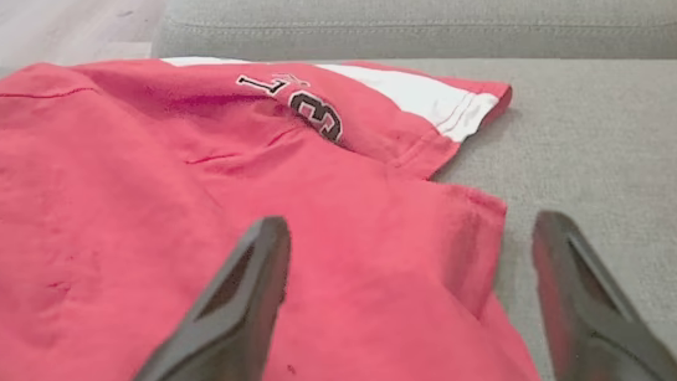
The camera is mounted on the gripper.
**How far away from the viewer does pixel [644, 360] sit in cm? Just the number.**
7.2

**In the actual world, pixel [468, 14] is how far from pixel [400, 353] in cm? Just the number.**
42.5

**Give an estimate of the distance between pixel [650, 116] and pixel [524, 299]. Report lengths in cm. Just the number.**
16.9

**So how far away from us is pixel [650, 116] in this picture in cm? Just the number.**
33.5

